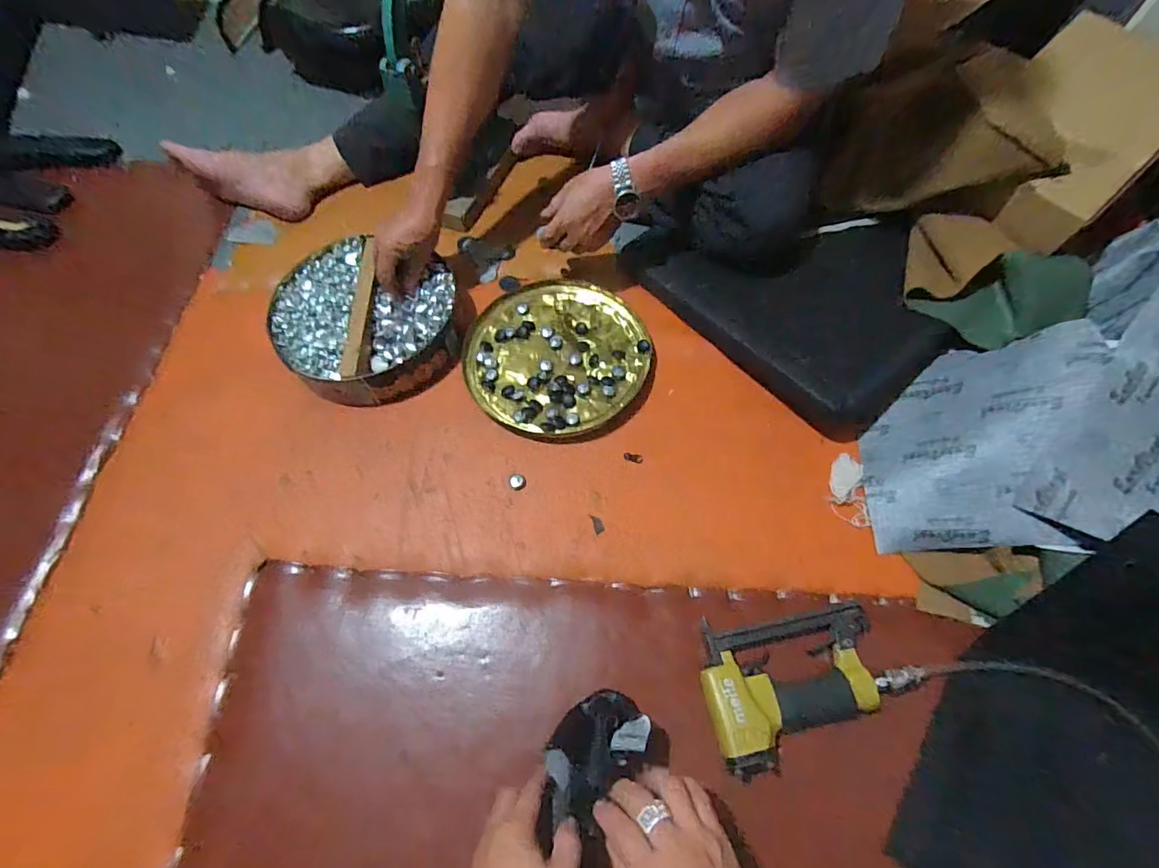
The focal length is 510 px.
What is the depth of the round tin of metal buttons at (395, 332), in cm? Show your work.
Opposite edges: (265, 320), (470, 320)
Actual span ≈ 29.9 cm
Span in pixels = 470 - 265 = 205 px
Distance from the camera = focal length · actual span / span in pixels = 510 · 29.9 / 205 = 74.4 cm
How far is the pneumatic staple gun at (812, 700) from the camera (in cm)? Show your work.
Opposite edges: (713, 728), (890, 678)
Actual span ≈ 19.7 cm
Span in pixels = √((890 - 713)² + (728 - 678)²) = 184 px
Distance from the camera = focal length · actual span / span in pixels = 510 · 19.7 / 184 = 54.6 cm
